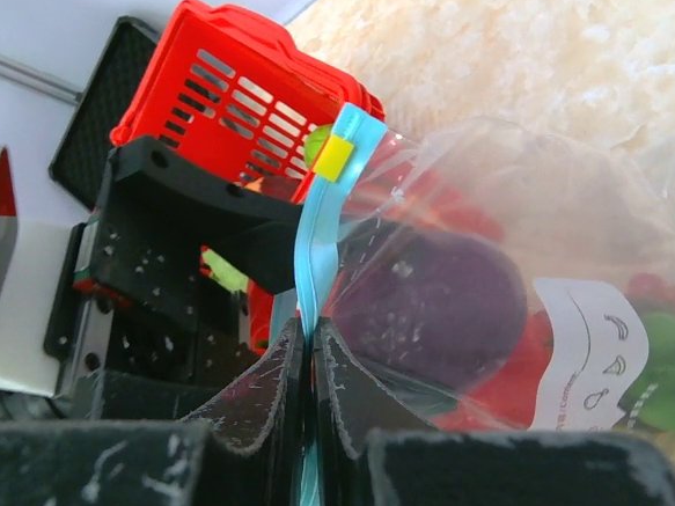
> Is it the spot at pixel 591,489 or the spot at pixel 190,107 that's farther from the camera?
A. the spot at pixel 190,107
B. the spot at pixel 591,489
A
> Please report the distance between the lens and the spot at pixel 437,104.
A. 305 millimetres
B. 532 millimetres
B
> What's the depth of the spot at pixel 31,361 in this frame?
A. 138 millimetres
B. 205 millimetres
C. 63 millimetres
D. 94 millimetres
A
